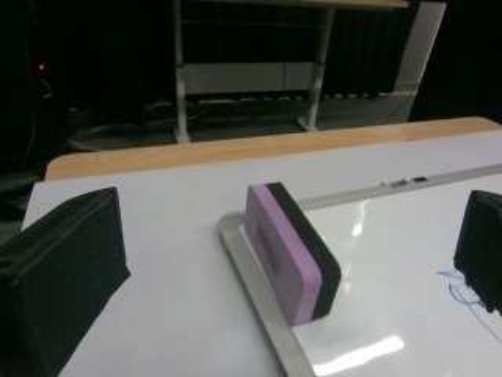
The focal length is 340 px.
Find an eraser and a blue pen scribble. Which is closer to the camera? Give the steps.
Eraser: at (297, 261), depth ≈ 21.2 cm
Blue pen scribble: at (466, 302), depth ≈ 26.1 cm
Compare the depths: 21.2 < 26.1
Answer: eraser
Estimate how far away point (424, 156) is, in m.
0.480
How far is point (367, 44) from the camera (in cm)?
242.3
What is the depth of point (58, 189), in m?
0.353
